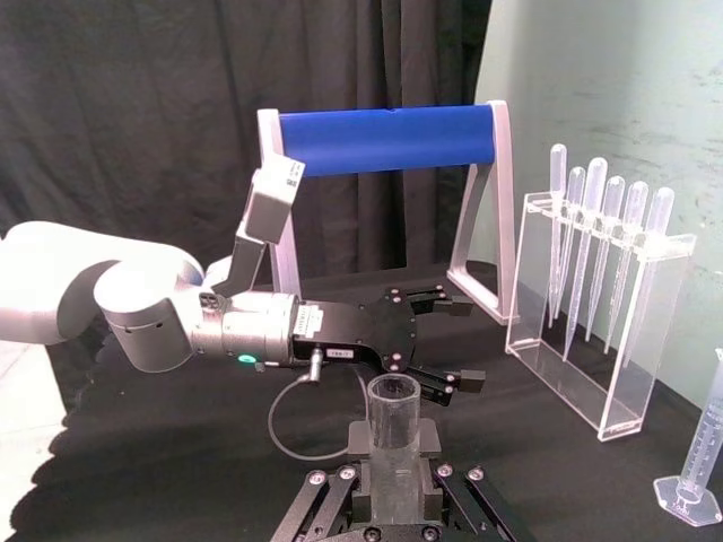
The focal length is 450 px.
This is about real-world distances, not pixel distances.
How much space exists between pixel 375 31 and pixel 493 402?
76.4 centimetres

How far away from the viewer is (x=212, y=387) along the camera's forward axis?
0.479m

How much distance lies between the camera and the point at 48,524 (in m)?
0.335

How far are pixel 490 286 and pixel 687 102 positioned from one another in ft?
1.346

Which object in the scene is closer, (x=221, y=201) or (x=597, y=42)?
(x=597, y=42)

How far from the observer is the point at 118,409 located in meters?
0.451

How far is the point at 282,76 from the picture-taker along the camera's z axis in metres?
1.048

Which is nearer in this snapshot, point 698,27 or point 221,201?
point 698,27

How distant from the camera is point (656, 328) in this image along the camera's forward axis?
36.0 cm

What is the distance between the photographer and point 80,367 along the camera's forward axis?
1.378m

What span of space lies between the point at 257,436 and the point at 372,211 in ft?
2.157

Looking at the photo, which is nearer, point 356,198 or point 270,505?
point 270,505

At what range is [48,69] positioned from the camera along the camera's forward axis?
1020 millimetres

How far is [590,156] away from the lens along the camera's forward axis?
883 millimetres

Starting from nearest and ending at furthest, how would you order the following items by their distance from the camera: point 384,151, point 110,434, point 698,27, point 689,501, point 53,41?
point 689,501, point 110,434, point 384,151, point 698,27, point 53,41

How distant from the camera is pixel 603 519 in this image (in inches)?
12.74

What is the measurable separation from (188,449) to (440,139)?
41.9 centimetres

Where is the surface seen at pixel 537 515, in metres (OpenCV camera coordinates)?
(0.127, 0.177, 0.328)

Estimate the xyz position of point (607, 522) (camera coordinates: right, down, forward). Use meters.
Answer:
(0.176, 0.178, 0.322)

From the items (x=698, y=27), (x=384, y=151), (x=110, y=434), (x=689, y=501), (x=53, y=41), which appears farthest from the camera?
(x=53, y=41)

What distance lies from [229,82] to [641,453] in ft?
3.506

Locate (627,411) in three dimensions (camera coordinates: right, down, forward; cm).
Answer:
(23.1, 11.8, 38.9)

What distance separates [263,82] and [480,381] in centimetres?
96.9
